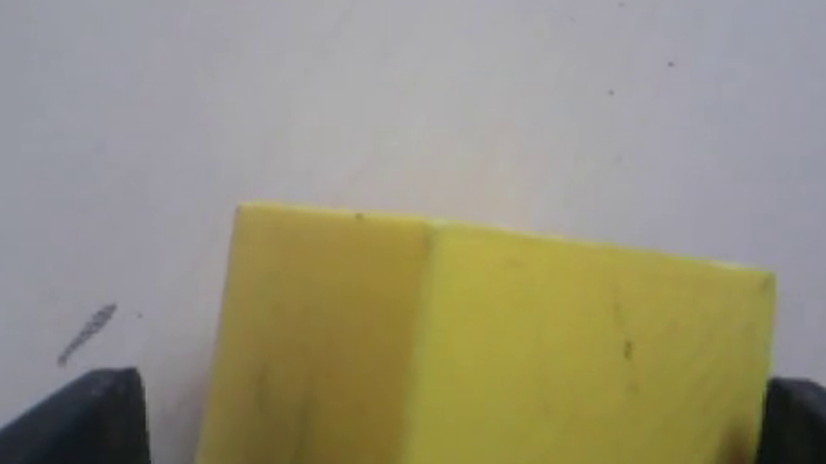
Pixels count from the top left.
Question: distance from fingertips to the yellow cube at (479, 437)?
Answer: 3.0 cm.

